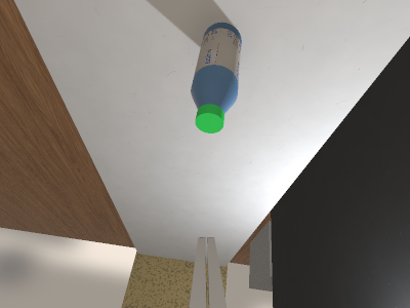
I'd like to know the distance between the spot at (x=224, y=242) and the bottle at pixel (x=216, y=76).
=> approximately 91.8 cm
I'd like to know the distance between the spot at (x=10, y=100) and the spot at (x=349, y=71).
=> approximately 203.2 cm
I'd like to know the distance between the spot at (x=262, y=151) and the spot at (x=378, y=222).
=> approximately 43.6 cm
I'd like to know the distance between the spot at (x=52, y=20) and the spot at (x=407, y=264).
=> approximately 84.1 cm
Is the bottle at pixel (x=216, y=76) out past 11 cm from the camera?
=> yes
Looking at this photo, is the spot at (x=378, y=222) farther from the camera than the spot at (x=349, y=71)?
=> yes
